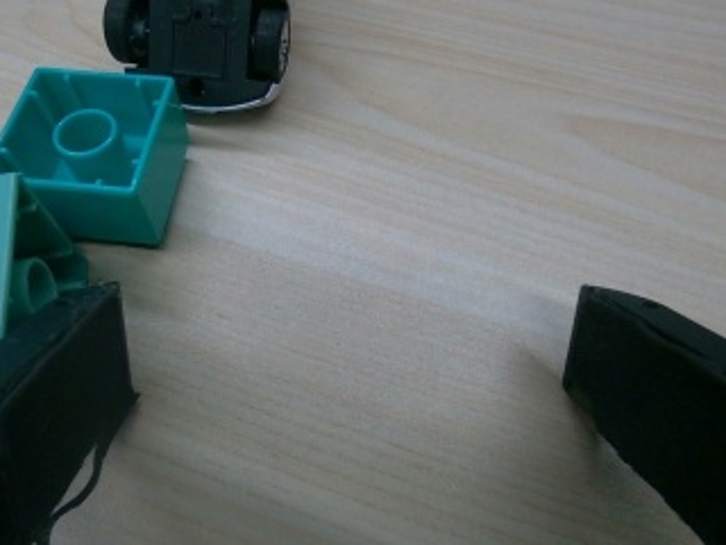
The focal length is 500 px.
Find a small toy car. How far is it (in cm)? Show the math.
Pixel: (212, 42)
Edge pixels: (114, 56), (286, 56)
Apparent size = 286 - 114 = 172 px
True size ≈ 4.3 cm
Distance from the camera = focal length * true size / apparent size = 500 * 4.3 / 172 = 12.5 cm
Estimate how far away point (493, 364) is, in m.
0.101
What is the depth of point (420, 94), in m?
0.138
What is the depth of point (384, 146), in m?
0.129
